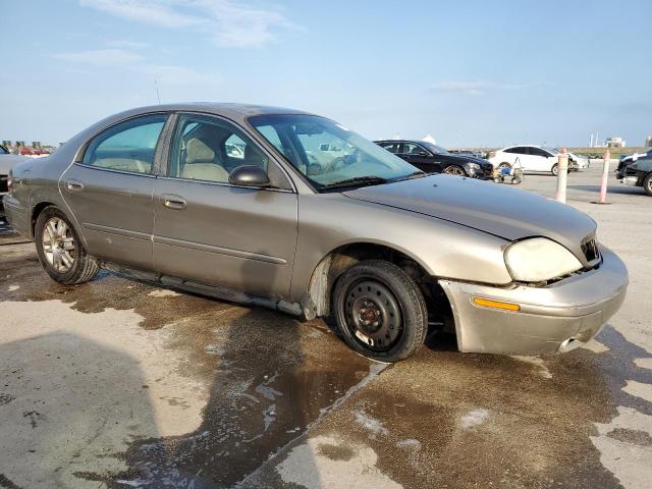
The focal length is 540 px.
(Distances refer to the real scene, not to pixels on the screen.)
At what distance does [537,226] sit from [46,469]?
105 inches

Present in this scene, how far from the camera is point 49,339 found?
3633 millimetres

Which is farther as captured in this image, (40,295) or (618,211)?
(618,211)

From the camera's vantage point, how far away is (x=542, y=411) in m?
2.74

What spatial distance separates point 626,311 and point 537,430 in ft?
7.20

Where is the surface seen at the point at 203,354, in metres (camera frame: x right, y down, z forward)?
(-0.78, 0.70, 3.42)

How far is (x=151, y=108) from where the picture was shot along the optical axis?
4.27 meters

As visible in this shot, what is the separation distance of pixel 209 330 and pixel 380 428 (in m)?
1.68

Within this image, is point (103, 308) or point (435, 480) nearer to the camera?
point (435, 480)

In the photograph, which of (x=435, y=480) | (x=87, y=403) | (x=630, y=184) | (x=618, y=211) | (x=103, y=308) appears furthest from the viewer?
(x=630, y=184)

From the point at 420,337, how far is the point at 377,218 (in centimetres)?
72

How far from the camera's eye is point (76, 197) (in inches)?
174

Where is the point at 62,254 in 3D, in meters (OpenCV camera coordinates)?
(-2.35, 0.09, 4.80)

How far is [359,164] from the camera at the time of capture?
3.88m

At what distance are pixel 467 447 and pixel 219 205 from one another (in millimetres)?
2132

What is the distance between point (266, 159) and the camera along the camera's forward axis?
11.6ft

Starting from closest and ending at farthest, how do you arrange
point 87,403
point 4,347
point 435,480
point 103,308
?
1. point 435,480
2. point 87,403
3. point 4,347
4. point 103,308

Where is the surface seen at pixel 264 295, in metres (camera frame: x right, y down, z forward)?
(-0.41, 0.34, 3.57)

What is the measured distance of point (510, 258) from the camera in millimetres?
2770

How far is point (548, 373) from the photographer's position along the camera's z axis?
10.5 feet

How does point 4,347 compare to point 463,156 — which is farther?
point 463,156

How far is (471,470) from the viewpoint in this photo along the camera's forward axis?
7.36 feet

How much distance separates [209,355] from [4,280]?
2899mm
